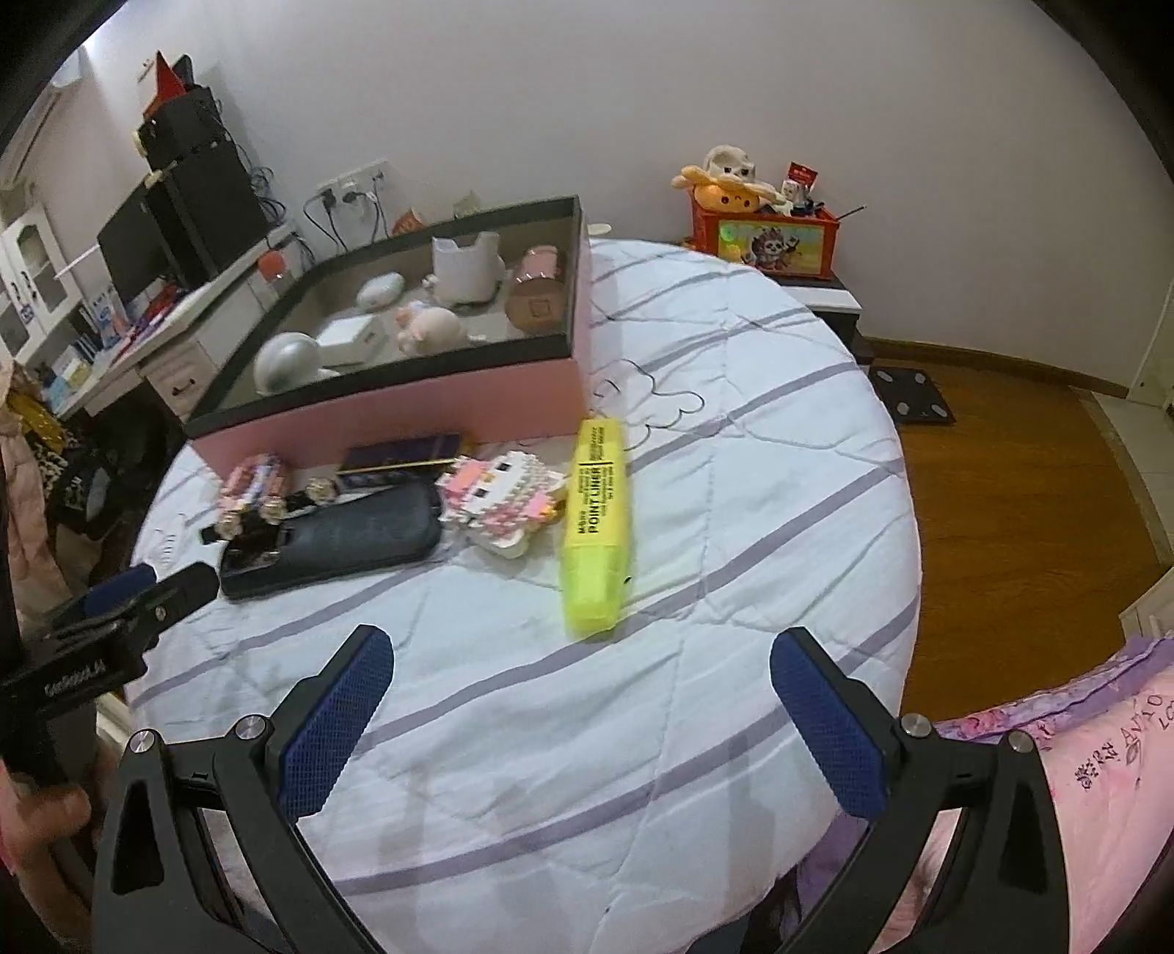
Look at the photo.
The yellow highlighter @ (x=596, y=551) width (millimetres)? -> 25 mm
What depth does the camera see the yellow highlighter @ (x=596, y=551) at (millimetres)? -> Looks like 172 mm.
